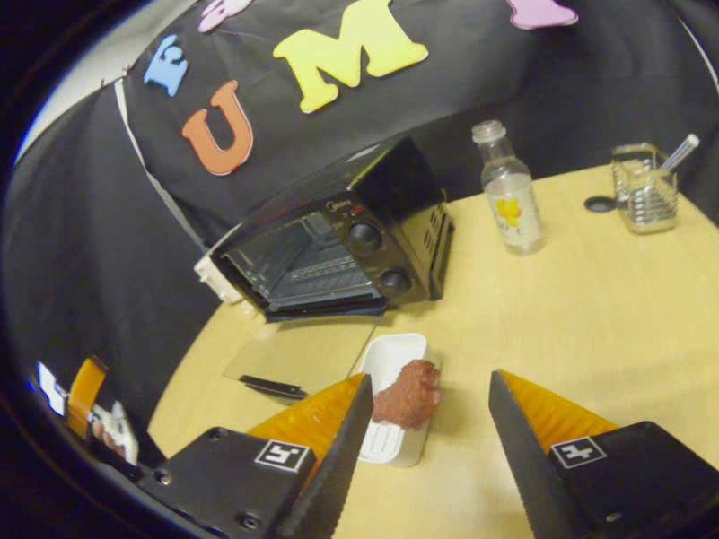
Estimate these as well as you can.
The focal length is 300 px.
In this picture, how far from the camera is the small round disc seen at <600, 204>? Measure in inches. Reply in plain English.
The distance from the camera to the small round disc seen at <600, 204> is 13 in.
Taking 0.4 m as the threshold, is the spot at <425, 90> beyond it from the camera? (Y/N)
Y
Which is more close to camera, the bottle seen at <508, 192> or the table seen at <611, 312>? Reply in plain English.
Comparing the bottle seen at <508, 192> and the table seen at <611, 312>, the smaller distance from the camera belongs to the table.
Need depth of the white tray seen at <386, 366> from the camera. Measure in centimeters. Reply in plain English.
The estimated depth of the white tray seen at <386, 366> from the camera is 31 cm.
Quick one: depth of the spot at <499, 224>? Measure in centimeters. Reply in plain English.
From the lens, the spot at <499, 224> is about 35 cm away.
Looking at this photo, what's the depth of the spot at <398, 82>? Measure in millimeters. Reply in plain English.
Measured from the camera, the spot at <398, 82> is 506 mm away.
